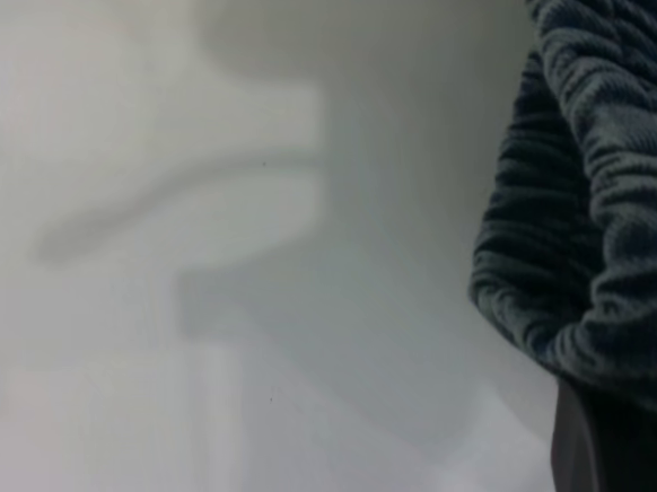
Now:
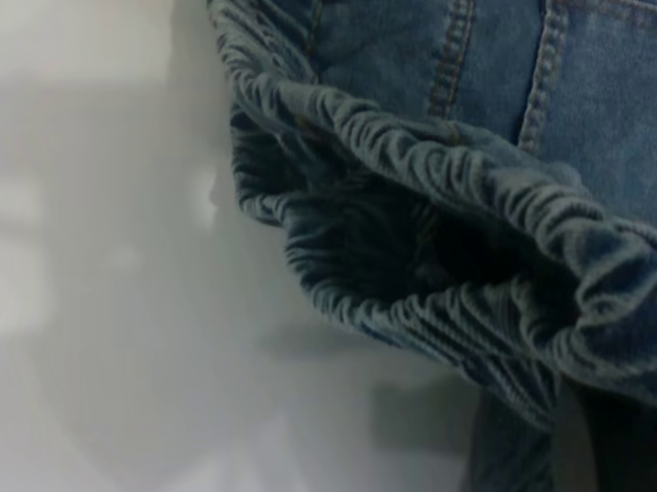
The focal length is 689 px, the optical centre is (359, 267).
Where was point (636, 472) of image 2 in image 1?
on the gripper
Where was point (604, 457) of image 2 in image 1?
on the gripper
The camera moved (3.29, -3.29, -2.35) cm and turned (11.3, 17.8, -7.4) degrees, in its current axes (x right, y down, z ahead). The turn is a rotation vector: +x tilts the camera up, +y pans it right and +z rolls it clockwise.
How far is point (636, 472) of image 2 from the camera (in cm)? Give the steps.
Match in image 1: it moves with the camera, so can't triangulate
Depth ≈ 9.3 cm
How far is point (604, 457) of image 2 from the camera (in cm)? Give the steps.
Match in image 1: it moves with the camera, so can't triangulate
Depth ≈ 9.7 cm
